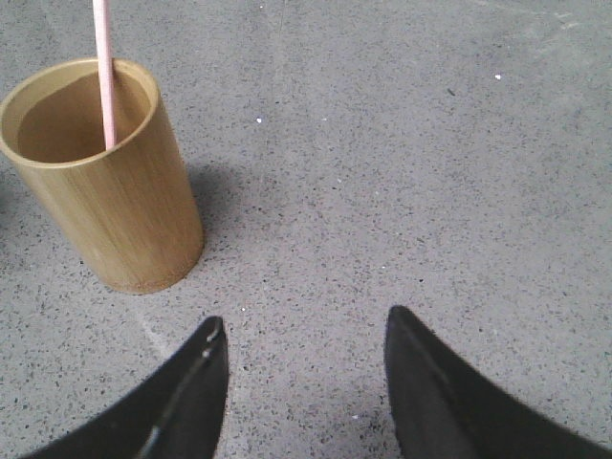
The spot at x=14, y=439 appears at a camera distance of 0.266 m.
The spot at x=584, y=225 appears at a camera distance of 0.352 m.
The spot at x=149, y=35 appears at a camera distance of 0.498 m.
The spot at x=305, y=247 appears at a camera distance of 0.341 m.
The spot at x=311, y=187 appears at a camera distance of 0.375 m.
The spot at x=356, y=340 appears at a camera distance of 0.300 m.
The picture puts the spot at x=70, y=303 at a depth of 0.315 m.
